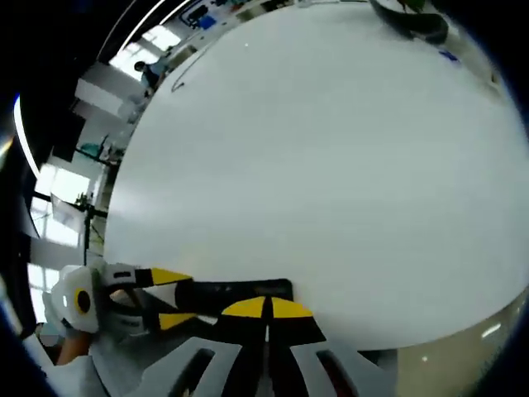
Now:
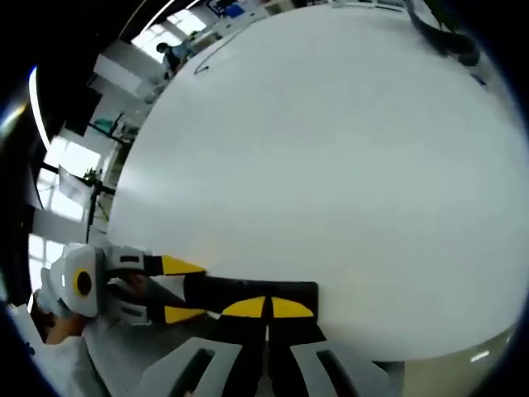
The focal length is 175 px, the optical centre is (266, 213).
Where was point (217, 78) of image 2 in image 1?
[194, 91]
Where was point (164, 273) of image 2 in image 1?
[154, 284]
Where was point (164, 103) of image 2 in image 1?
[146, 121]
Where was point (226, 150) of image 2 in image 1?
[204, 162]
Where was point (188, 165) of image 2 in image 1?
[171, 180]
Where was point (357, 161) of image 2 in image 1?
[325, 154]
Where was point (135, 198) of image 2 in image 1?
[125, 217]
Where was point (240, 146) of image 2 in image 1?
[216, 156]
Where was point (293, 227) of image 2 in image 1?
[269, 226]
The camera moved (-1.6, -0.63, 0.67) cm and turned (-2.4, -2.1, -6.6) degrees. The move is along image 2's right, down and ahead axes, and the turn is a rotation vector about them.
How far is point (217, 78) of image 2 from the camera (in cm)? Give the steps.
Match in image 1: (194, 91)
Lens distortion: too large to triangulate
Depth by eye ≈ 33.1 cm
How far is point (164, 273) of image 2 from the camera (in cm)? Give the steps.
Match in image 1: (154, 284)
Lens distortion: too large to triangulate
Depth by eye ≈ 13.7 cm
